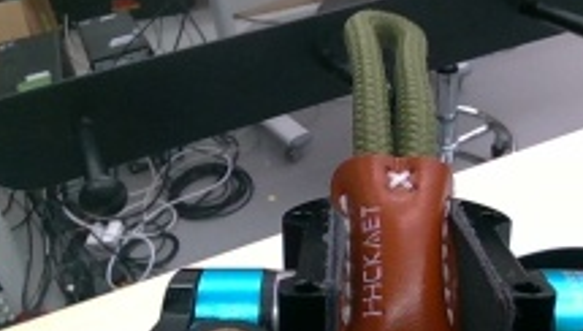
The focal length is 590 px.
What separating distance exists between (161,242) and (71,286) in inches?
8.88

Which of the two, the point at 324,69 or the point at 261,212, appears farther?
the point at 261,212

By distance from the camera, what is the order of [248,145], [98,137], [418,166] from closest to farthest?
[418,166] → [98,137] → [248,145]

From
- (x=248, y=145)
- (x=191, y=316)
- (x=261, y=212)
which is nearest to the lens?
(x=191, y=316)

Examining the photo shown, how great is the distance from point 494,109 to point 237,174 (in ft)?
2.677

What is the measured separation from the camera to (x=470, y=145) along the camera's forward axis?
4.742 feet

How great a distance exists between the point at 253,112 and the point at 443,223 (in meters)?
0.079

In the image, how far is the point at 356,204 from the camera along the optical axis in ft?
0.328

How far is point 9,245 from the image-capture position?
4.237ft

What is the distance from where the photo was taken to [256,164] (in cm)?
167.3

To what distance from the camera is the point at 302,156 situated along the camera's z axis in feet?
5.517

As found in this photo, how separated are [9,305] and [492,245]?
4.299 feet

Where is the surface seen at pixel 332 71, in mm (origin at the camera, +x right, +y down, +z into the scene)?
(12, -26, 165)

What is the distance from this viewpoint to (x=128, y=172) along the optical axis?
1666 millimetres

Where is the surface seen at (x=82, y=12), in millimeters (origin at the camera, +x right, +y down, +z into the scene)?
(-869, -636, 2587)

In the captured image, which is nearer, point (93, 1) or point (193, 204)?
point (193, 204)

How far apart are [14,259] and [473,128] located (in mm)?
1106

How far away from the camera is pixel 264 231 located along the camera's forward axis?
1.431m

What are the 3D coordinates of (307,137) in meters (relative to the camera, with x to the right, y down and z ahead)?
(0.048, -0.077, 1.661)

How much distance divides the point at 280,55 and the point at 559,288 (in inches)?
4.07

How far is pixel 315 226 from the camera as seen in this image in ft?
0.311

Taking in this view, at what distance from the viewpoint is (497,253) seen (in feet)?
0.270

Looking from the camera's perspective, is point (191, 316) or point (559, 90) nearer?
point (191, 316)
